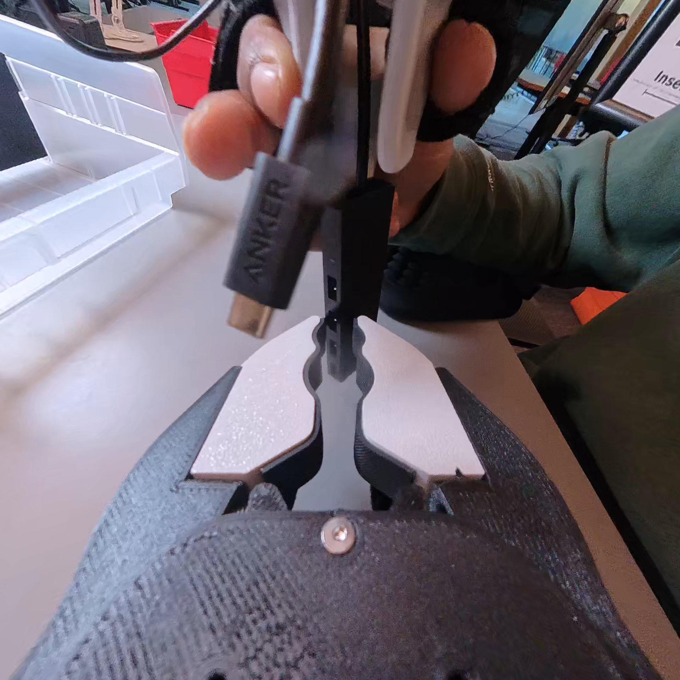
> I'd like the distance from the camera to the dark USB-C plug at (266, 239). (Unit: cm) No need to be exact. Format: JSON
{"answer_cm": 7}
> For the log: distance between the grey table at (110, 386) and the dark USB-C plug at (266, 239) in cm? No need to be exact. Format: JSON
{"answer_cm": 16}
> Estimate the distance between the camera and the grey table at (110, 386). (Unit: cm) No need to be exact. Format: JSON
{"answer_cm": 17}
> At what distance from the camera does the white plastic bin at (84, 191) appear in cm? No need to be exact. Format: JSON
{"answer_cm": 19}
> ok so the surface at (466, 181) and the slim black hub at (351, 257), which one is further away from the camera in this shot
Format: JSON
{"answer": "surface at (466, 181)"}
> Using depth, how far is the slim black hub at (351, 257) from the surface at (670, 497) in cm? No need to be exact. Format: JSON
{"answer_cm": 22}
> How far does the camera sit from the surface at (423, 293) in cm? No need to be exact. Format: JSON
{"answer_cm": 25}
